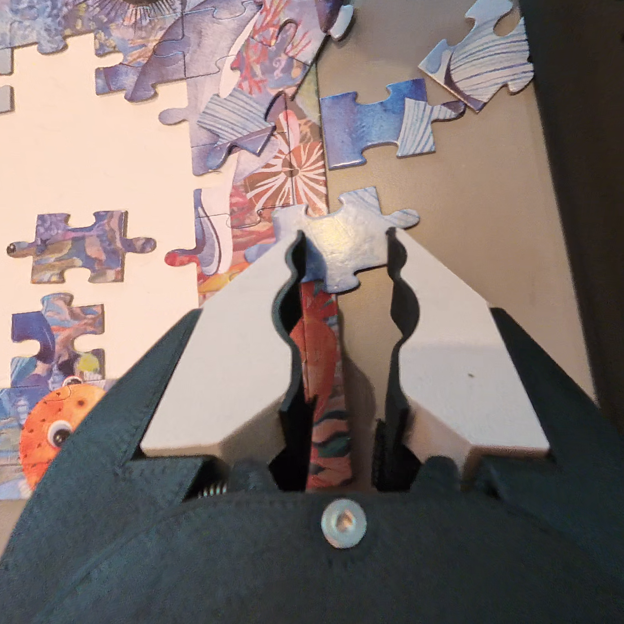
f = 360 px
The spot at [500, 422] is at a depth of 7 centimeters.
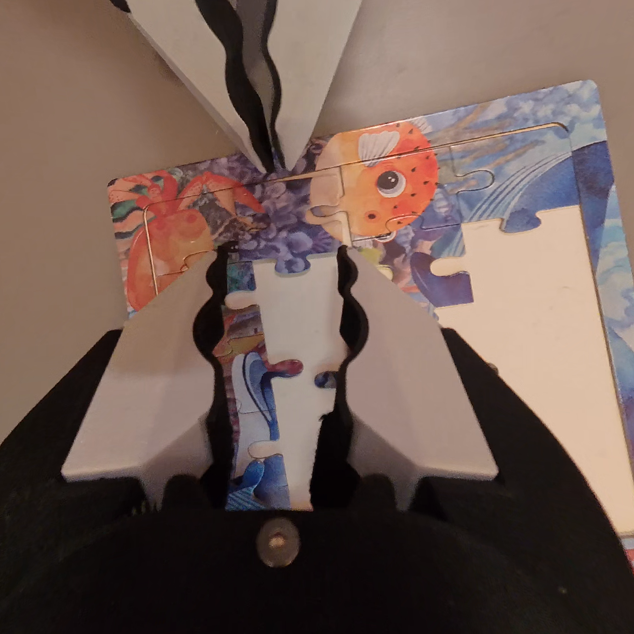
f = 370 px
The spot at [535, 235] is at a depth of 16 centimeters.
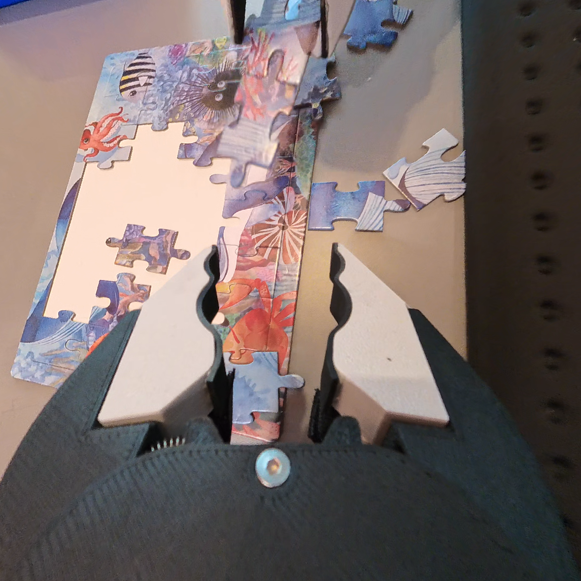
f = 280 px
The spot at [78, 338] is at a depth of 20 centimeters.
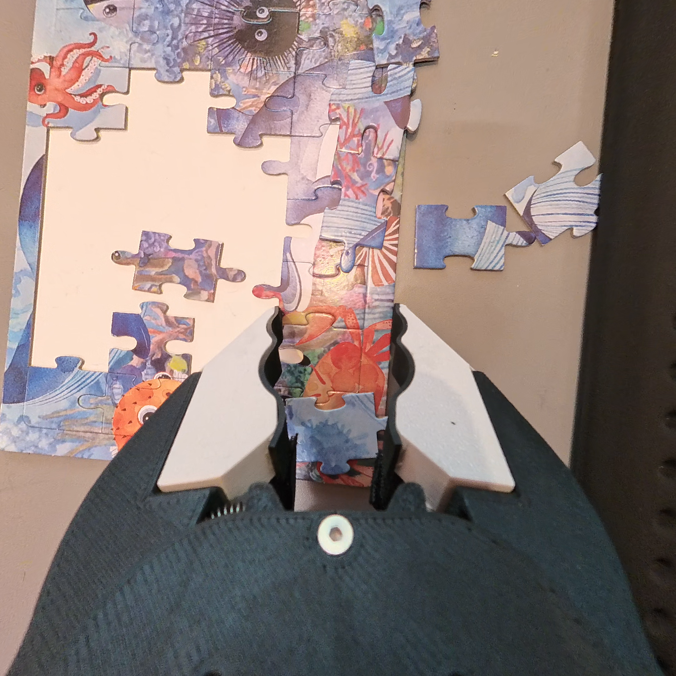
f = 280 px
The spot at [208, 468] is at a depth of 6 centimeters.
